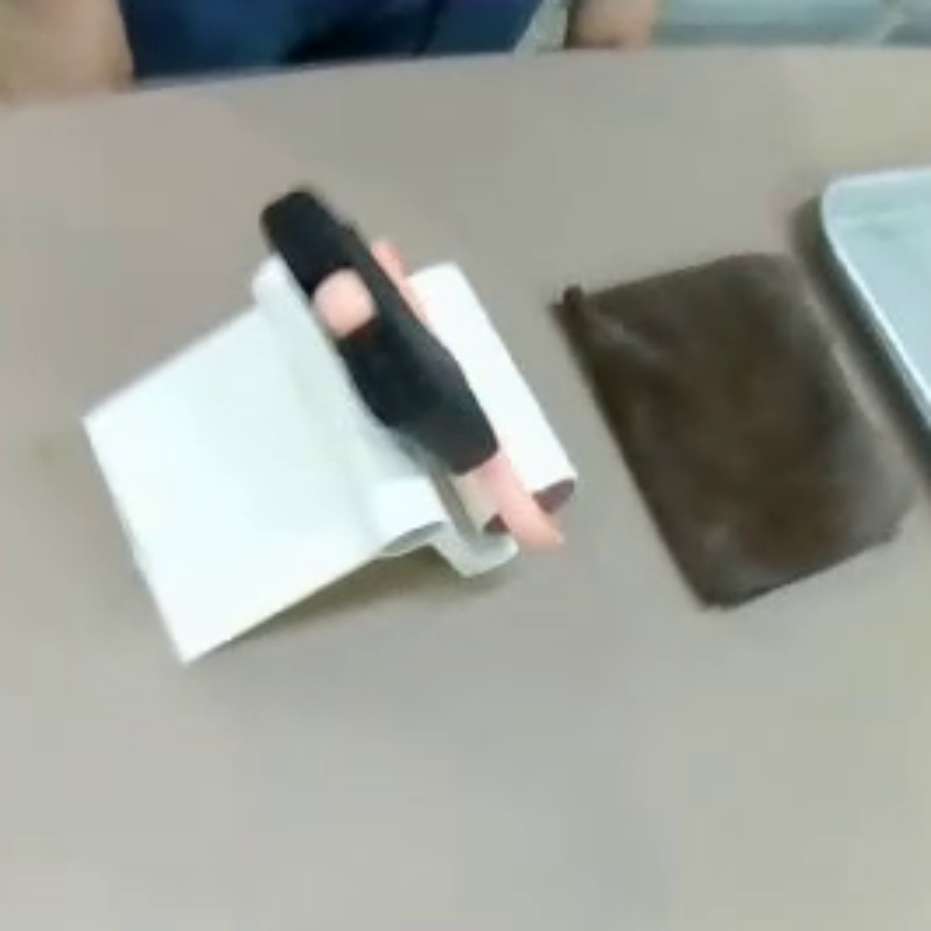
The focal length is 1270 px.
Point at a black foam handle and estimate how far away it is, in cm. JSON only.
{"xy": [414, 390], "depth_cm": 35.2}
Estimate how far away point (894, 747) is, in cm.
58.8
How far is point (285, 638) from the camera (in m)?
0.47
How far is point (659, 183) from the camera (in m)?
0.66
